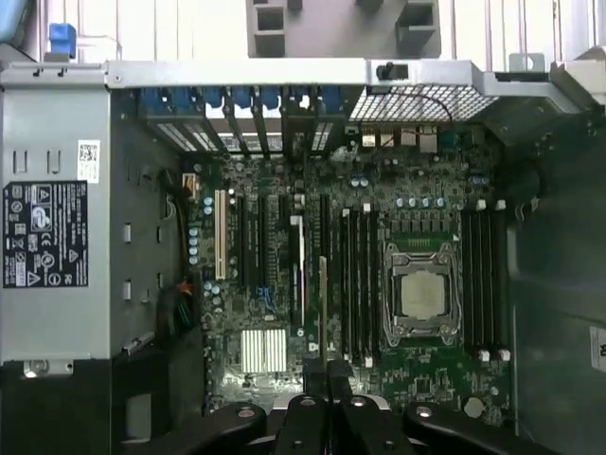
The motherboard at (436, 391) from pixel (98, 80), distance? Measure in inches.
15.3 in

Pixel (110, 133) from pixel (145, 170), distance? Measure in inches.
2.3 in

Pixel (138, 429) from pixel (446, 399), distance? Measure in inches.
11.3 in

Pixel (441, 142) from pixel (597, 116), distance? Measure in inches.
5.6 in

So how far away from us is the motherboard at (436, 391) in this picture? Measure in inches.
14.7 in

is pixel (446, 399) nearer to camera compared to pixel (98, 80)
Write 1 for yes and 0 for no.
0

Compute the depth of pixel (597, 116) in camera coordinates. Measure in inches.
9.7 in

